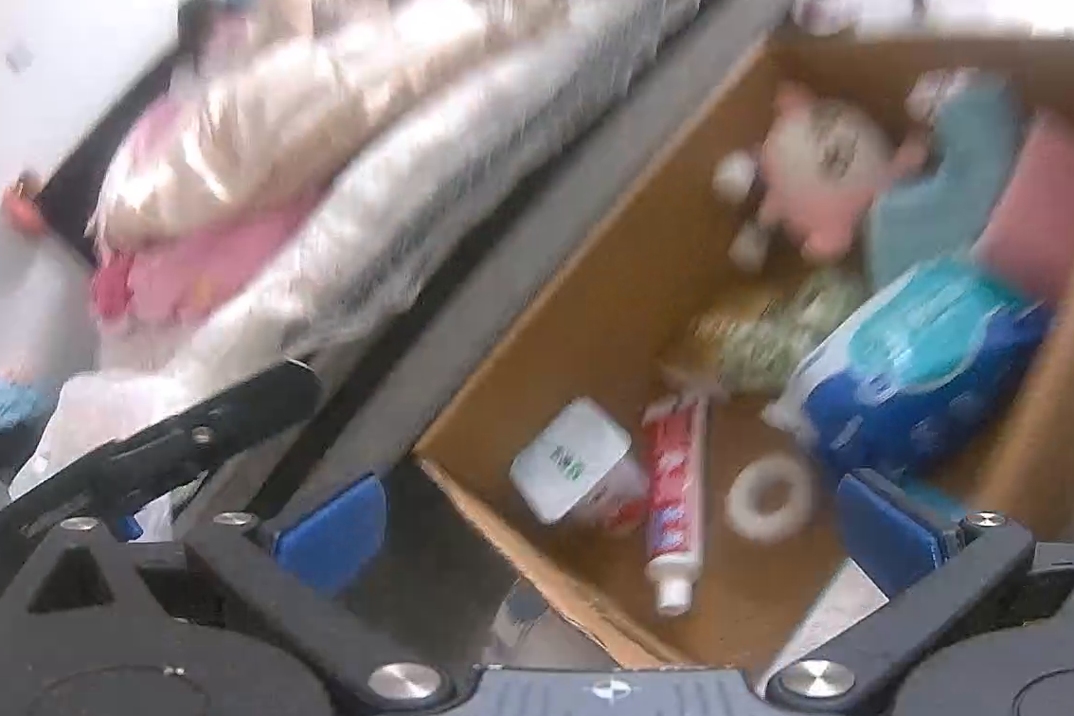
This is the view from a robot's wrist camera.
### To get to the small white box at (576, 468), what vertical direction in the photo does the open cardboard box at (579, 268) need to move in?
down

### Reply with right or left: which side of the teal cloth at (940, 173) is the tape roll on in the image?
left

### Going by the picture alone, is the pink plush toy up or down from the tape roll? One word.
up

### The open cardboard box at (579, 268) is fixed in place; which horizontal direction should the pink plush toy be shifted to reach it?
left

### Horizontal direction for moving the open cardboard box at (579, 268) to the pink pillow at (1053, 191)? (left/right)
right

